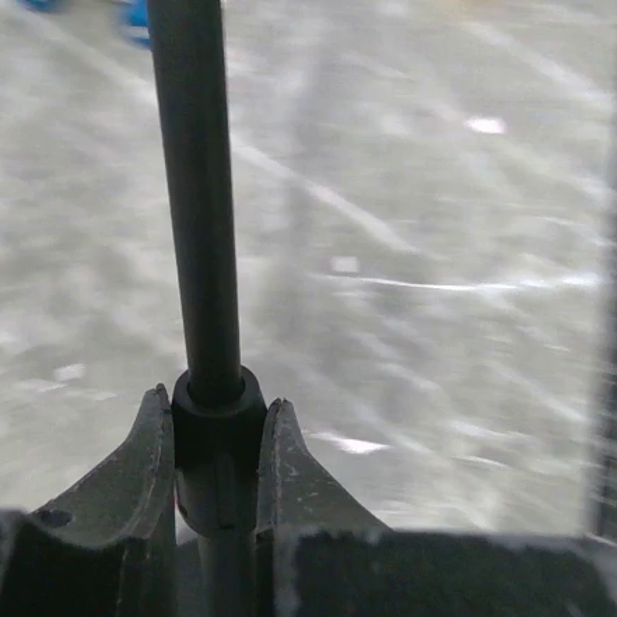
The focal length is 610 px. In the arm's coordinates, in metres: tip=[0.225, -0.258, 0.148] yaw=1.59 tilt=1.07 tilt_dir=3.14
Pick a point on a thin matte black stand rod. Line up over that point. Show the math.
Thin matte black stand rod: at (196, 182)
Spot straight below the gripper: (235, 430)
Error right in the image ≈ -0.006 m
Error up in the image ≈ 0.035 m
Image right, in the arm's axes = (cos(yaw), sin(yaw)) = (cos(1.59), sin(1.59)) = (-0.019, 1.000)
Image up, in the arm's axes = (-sin(yaw), cos(yaw)) = (-1.000, -0.019)
Move = error right × image right + error up × image up = -0.006 × (-0.019, 1.000) + 0.035 × (-1.000, -0.019) = (-0.035, -0.007) m
New position = tip + move = (0.225, -0.258) + (-0.035, -0.007) = (0.190, -0.265) m
Distance to move = √((-0.035)² + (-0.007)²) = 0.036 m
Lined up before moving (within 0.02 m)? 0.036 ≥ 0.02, so no
